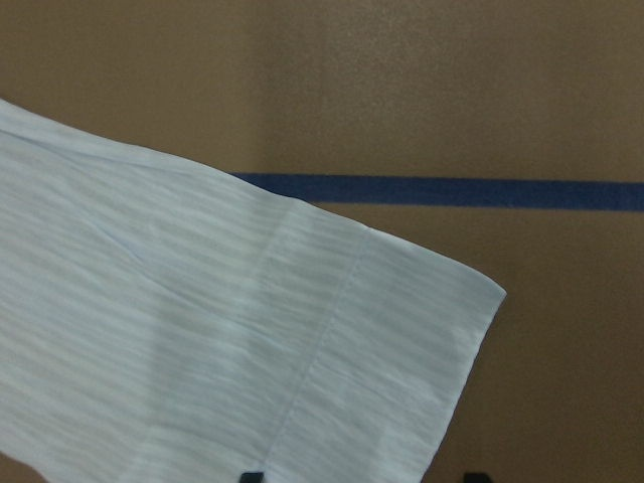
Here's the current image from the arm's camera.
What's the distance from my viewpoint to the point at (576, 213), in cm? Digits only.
15.9
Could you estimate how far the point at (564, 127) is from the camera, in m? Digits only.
0.162
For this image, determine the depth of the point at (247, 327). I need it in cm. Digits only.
16.1
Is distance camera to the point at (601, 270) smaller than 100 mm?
no
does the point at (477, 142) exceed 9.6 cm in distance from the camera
yes
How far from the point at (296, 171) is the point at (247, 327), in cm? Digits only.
5.8
